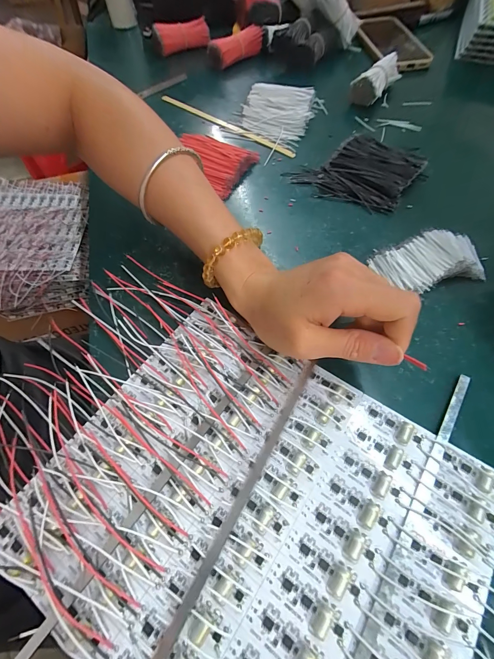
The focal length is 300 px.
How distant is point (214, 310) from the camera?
0.768 feet

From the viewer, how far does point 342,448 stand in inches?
7.39

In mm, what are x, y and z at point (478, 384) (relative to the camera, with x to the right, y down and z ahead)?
(159, 38, 205)

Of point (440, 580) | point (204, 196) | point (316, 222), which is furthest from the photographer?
point (316, 222)

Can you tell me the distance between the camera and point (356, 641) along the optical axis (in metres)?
0.14

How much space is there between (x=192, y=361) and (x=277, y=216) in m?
0.17

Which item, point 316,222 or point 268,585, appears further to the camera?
point 316,222

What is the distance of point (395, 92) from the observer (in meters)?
0.39

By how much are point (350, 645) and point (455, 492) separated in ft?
0.31

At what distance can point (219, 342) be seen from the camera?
0.22 meters

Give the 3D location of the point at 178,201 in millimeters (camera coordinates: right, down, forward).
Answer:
(-48, -89, 209)

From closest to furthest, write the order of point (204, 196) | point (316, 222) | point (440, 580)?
point (440, 580), point (204, 196), point (316, 222)

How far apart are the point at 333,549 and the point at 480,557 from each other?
75 mm

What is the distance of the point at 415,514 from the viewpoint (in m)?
0.17

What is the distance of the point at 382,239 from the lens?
0.28 meters

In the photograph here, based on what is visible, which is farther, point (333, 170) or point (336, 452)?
point (333, 170)

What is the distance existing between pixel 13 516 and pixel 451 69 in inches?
27.27

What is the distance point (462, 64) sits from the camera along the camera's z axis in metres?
0.42

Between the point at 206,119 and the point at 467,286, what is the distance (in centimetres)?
37.3

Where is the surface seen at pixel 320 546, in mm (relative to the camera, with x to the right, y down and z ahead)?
(40, 118, 162)

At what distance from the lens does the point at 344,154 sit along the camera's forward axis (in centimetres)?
31.0

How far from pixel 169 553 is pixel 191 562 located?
0.01m
